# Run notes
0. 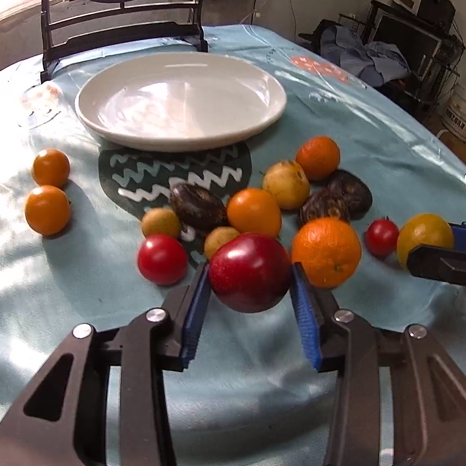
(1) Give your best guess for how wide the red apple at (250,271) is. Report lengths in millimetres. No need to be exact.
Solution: 38
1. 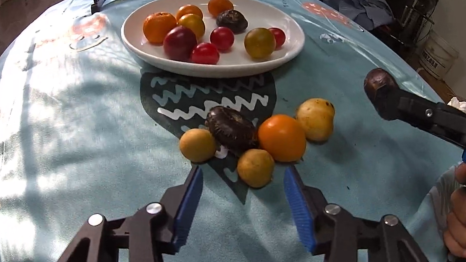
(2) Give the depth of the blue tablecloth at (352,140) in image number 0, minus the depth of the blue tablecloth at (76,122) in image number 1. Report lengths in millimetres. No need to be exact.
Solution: 149
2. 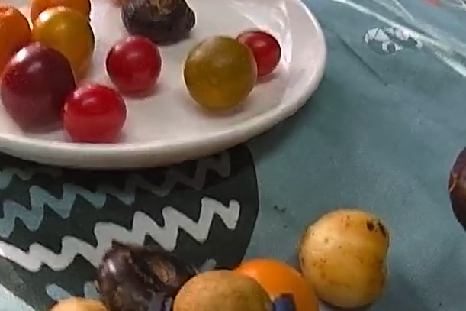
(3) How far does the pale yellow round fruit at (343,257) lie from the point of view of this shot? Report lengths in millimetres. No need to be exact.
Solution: 172
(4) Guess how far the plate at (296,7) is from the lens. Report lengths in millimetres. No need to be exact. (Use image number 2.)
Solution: 304
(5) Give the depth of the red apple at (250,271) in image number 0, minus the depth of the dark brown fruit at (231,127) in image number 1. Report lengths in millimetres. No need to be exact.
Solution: -46
